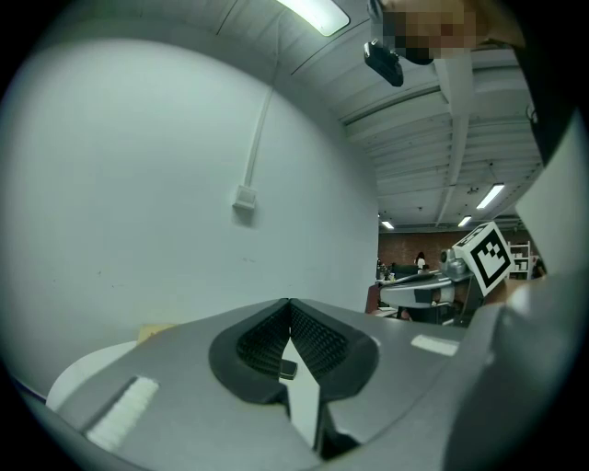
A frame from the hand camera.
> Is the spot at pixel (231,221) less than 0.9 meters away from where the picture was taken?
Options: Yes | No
Yes
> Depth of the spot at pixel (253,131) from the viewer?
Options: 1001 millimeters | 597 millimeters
597 millimeters
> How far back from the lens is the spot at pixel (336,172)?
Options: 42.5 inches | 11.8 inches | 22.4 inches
42.5 inches
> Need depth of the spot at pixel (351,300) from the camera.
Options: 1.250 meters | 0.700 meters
1.250 meters
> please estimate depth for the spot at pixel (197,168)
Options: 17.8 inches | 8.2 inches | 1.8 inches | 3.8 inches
17.8 inches
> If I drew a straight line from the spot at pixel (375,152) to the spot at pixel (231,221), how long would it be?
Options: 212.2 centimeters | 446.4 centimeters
212.2 centimeters
